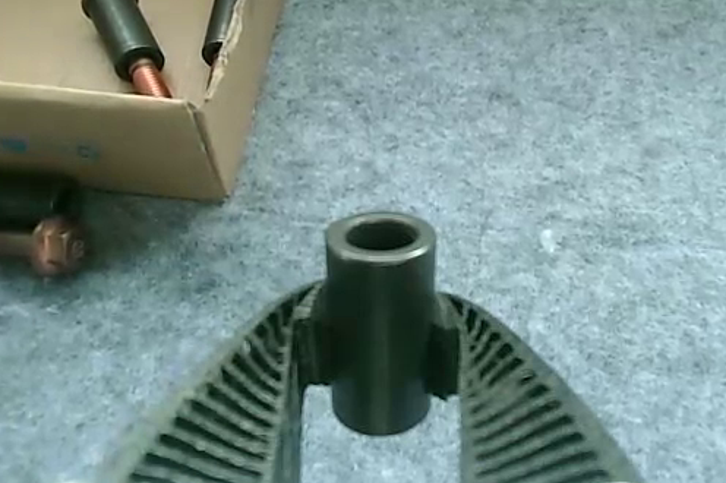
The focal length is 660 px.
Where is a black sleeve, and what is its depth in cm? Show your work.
Position in the image: (378, 338)
Endpoints: (375, 212), (375, 435)
Size in the image = 435 - 212 = 223 px
Actual size ≈ 3.8 cm
Distance from the camera = focal length * actual size / size in the image = 660 * 3.8 / 223 = 11.2 cm
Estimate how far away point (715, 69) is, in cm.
26.7
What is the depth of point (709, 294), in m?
0.213
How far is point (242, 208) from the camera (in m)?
0.225
